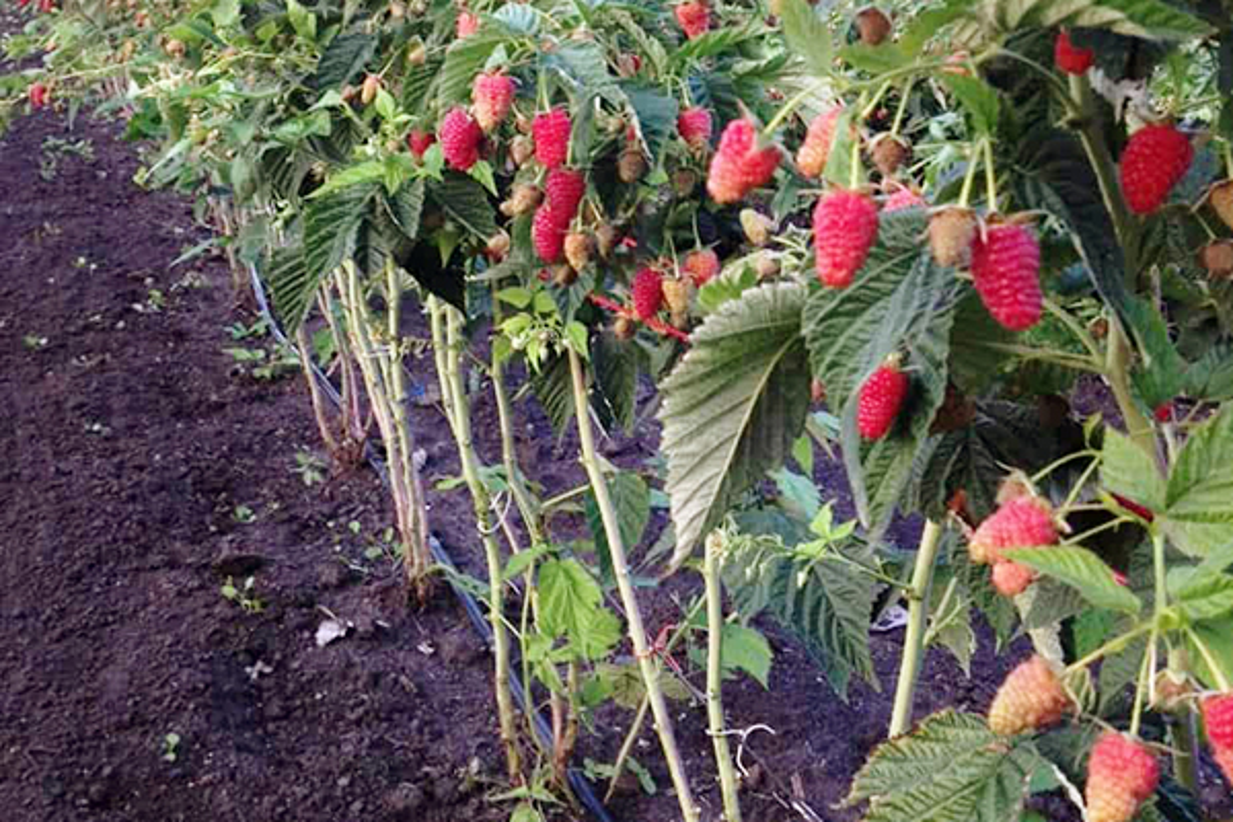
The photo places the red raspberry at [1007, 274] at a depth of 0.538 metres.
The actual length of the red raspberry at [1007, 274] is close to 0.030 metres.
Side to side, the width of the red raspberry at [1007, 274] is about 0.018 metres.
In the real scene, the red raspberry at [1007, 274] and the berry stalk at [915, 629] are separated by 0.277 metres, point to point.
